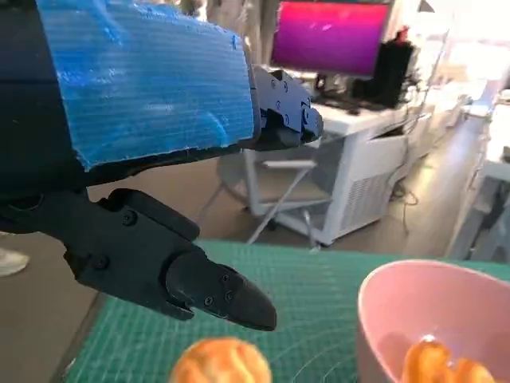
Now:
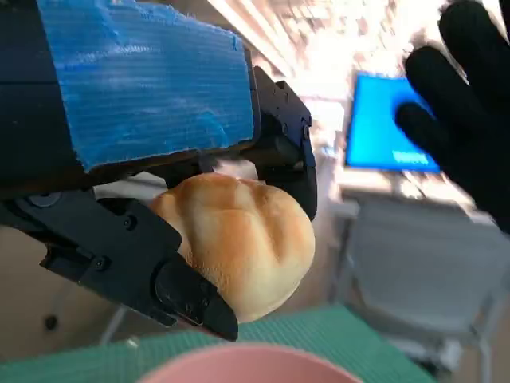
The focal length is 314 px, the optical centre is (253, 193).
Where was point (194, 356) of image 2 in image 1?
[406, 262]
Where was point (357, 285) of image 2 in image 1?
[499, 254]
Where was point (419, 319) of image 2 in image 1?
out of view
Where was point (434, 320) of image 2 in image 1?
out of view
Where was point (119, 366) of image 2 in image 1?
[304, 265]
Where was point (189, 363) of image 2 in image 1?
[402, 266]
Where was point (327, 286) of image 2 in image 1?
[459, 249]
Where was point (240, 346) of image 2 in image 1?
[441, 265]
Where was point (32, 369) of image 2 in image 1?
[243, 251]
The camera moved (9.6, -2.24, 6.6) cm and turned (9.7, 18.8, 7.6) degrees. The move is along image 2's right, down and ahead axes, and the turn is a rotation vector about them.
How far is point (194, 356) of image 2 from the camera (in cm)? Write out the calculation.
Same point in image 1: (406, 262)
Lens distortion: small
With the camera's turn undone = (406, 262) rotated by (-9.7, -18.8, -7.6) degrees = (307, 297)
Parallax in x = 307 - 194 = 113 px
Pixels from centre = 307 - 253 = 54 px
Depth = (focal length * move right - pixels from centre * move ahead) / parallax = (314 * 9.6 - 54 * 6.6) / 113 = (3014.4 - 356.4) / 113 = 2658 / 113 = 23.5 cm
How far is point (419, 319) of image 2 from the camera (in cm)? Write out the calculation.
Same point in image 1: out of view, so can't triangulate
Depth by eye ≈ 97.5 cm
